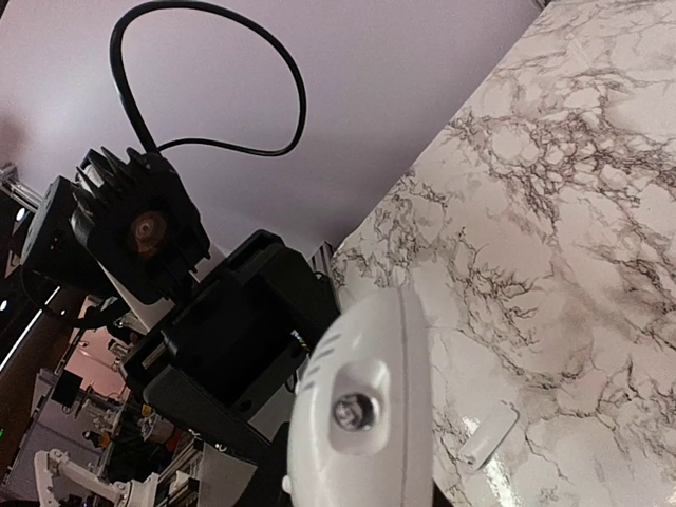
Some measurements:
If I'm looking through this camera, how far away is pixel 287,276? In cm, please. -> Approx. 15.3cm.
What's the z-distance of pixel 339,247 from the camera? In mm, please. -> Approx. 710mm.
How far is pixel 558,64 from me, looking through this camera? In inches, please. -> Approx. 16.4in.
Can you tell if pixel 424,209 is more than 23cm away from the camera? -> Yes.
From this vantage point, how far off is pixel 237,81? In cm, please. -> Approx. 59.8cm.
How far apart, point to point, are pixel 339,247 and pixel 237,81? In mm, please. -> Approx. 371mm.
